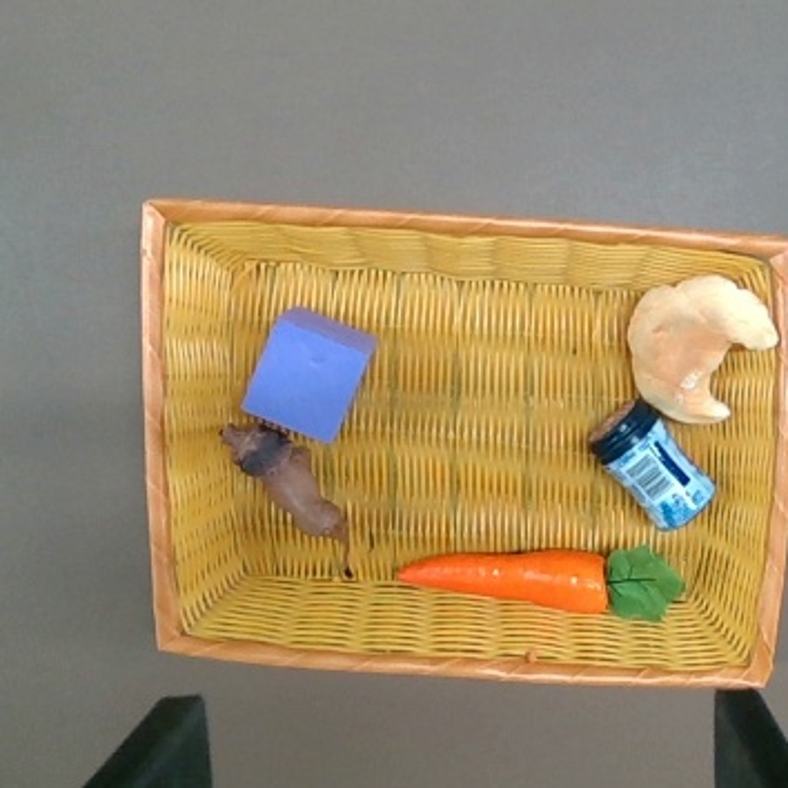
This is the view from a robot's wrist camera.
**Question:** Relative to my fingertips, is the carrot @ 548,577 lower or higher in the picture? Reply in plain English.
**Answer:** The carrot @ 548,577 is higher in the picture.

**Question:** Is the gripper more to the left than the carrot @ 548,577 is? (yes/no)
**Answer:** Yes

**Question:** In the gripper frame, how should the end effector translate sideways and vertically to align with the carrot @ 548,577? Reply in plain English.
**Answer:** The alignment correction needed for the carrot @ 548,577 in gripper coordinates is 3.2 centimetres right and 11.0 centimetres down.

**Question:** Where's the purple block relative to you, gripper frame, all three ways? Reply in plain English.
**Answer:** The arm brings its fingertips to the purple block by translating the gripper 11.3 centimetres left, 3.3 centimetres up and 36.3 centimetres forward.

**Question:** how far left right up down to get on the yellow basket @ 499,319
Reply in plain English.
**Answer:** The lateral and vertical move bringing the gripper in line with the yellow basket is 0.0 centimetres right and 5.9 centimetres up.

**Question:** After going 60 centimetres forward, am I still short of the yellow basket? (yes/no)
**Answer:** No

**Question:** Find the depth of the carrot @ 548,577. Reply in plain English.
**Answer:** The z-distance from the camera to the carrot @ 548,577 is 57.0 centimetres.

